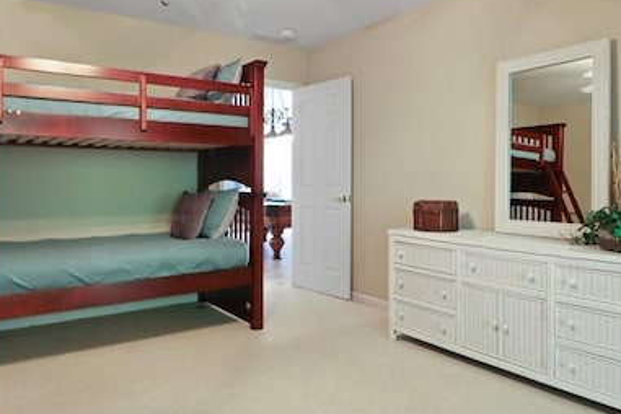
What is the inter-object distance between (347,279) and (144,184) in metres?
1.96

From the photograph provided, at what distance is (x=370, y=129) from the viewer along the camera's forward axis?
429 centimetres

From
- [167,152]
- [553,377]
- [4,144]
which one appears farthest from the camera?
[167,152]

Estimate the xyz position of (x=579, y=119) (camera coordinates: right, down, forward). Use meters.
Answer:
(1.56, -0.51, 2.77)

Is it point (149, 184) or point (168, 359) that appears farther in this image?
point (149, 184)

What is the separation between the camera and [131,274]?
3.11 metres

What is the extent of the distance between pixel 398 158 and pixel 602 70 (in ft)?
5.53

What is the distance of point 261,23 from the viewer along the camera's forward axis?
4.16 m

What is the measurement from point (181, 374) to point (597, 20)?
3.07 m

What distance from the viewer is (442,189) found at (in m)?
3.65

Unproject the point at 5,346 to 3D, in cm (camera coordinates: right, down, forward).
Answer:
(-198, 90, 332)

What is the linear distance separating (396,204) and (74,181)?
2573 millimetres

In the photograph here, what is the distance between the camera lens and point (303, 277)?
500 centimetres

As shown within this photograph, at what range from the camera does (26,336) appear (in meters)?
3.53

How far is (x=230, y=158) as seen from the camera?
3.93 m

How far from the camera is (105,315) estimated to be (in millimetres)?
4027

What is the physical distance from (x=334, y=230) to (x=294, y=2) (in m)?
2.05

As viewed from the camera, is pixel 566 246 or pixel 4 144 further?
pixel 4 144

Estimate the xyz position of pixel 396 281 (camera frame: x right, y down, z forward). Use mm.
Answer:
(582, 492, 3307)

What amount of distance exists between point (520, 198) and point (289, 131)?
214 inches

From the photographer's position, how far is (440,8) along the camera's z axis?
142 inches

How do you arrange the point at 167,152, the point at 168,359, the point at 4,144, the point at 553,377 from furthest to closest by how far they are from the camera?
the point at 167,152
the point at 4,144
the point at 168,359
the point at 553,377
